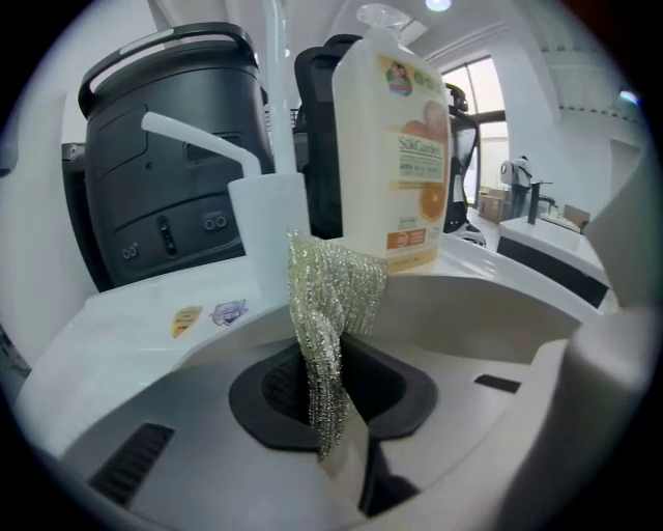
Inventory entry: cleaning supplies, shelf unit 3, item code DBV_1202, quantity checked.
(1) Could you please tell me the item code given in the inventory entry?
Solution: DBV_1202
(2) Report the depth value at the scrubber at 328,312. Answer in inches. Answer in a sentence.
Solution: The scrubber at 328,312 sits about 3.2 in away.
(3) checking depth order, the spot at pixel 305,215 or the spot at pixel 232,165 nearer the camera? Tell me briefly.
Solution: The spot at pixel 305,215, by the look of it.
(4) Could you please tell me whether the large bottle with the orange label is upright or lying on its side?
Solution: The large bottle is standing upright.
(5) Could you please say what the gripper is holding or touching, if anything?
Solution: A sparkly, silvery-gold cloth
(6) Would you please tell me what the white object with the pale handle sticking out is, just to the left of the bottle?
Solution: It is a white cup-shaped container with pale, tube-like handles sticking out of it.
